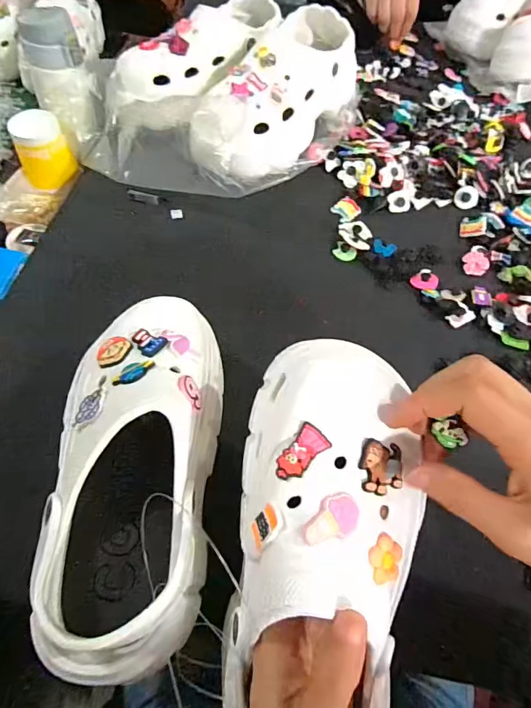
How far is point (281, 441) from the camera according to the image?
0.235m

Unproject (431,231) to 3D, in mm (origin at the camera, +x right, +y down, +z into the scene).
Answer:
(198, -146, 513)

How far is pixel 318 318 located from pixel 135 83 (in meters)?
0.356

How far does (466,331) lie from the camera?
436 millimetres

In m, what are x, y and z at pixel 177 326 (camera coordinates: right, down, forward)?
(-0.066, -0.021, 0.322)

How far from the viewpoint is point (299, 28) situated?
0.571 m

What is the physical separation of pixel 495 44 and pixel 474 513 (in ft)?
2.457

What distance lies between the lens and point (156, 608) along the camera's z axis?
224mm

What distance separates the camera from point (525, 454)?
0.197m

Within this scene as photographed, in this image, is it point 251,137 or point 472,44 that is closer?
point 251,137

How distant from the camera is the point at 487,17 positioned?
0.654 metres

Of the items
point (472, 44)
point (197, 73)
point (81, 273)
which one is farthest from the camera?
point (472, 44)

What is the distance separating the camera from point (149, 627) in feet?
0.734

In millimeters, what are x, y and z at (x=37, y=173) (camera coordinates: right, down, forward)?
(-271, -215, 517)

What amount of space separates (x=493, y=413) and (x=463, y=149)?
503 millimetres

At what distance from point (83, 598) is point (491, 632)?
1.900ft

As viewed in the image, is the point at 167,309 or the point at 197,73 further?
the point at 197,73

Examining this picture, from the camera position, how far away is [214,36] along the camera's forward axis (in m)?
0.532

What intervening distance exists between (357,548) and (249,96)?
485 millimetres

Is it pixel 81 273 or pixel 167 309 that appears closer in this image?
pixel 167 309

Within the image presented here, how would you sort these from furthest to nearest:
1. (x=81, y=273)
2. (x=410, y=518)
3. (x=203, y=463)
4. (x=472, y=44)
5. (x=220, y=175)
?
(x=472, y=44)
(x=220, y=175)
(x=81, y=273)
(x=203, y=463)
(x=410, y=518)

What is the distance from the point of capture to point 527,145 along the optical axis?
0.600 metres

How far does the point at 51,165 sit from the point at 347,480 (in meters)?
0.511
